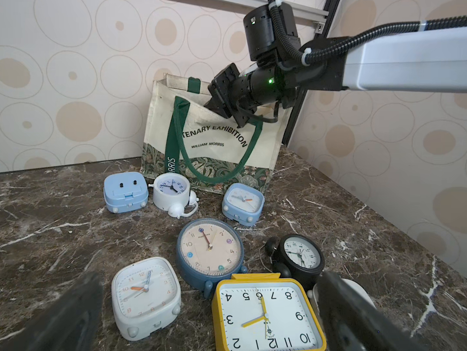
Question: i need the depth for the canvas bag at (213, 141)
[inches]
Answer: 19.8 in.

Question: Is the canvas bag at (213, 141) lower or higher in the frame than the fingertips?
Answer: Higher.

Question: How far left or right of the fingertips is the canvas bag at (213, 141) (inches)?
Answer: 0.4 in to the right.

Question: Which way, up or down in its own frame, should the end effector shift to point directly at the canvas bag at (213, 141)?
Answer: Down.

